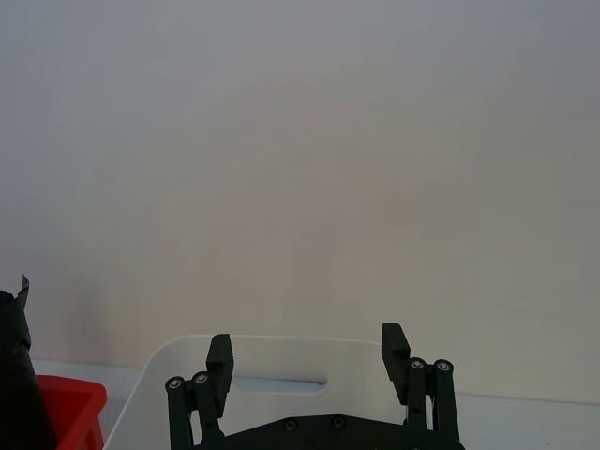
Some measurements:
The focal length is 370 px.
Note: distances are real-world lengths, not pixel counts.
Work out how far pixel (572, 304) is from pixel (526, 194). Straight line: 13.3 cm.
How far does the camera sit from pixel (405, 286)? That's 35.1 cm.
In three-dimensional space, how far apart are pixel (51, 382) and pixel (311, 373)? The distance is about 21.5 cm.
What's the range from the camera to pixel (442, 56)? Around 26.6 cm.
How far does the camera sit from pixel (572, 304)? 35.1 cm, roughly.
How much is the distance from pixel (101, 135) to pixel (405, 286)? I'd say 29.9 cm.
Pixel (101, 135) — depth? It's 30.2 cm away.
